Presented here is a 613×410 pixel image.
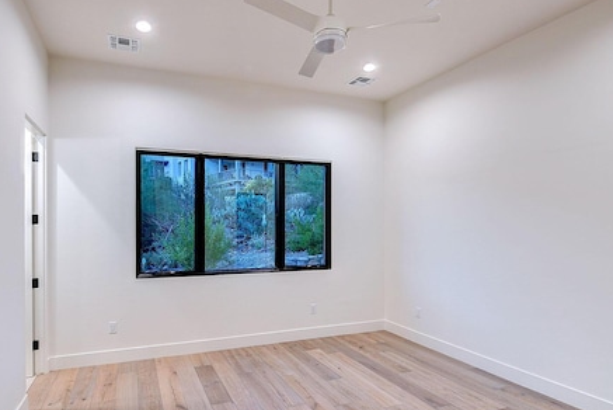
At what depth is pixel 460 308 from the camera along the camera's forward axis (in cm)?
400

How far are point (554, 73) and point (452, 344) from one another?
106 inches

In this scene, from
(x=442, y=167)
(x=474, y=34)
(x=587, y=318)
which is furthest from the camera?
(x=442, y=167)

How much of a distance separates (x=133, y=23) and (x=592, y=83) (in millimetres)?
3593

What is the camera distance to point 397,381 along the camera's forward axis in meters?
3.33

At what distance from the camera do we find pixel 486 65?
3.90 metres

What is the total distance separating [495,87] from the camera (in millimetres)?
3795

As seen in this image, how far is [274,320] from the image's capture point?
433 centimetres

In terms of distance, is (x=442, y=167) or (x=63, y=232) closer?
(x=63, y=232)

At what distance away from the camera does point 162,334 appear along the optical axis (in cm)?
374

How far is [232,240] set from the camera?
420 centimetres

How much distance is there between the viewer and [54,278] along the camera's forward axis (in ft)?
11.0

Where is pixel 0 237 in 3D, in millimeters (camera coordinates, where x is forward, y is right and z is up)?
(2078, -1862, -201)

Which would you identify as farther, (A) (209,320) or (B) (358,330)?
(B) (358,330)

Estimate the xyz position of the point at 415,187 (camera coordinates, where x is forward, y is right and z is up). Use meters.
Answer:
(4.67, 1.30, 0.19)

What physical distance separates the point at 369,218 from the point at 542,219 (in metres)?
2.06

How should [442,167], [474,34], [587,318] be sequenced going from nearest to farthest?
1. [587,318]
2. [474,34]
3. [442,167]

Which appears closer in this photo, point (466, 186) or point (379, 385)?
point (379, 385)

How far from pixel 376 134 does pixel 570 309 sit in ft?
9.75

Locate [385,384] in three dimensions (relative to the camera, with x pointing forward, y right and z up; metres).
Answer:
(3.26, 0.69, -1.60)

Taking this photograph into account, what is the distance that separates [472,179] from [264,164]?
2242mm

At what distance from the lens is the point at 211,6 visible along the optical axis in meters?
2.88

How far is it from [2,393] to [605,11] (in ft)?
15.8
